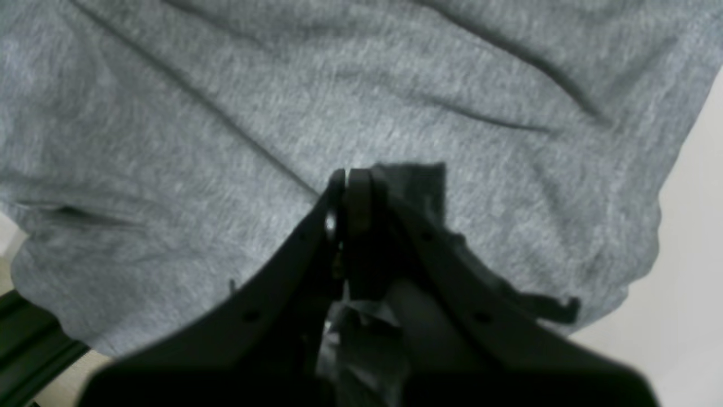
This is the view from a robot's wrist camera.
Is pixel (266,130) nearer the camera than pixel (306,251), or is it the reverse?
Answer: Pixel (306,251).
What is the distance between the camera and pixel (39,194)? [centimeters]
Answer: Approximately 15.7 cm.
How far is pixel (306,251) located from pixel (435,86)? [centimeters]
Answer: Approximately 10.4 cm.
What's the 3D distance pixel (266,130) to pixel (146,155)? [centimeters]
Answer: Approximately 6.3 cm.
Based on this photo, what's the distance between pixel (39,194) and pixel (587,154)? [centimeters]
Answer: Approximately 27.8 cm.
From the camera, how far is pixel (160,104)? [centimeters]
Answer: Approximately 15.2 cm.
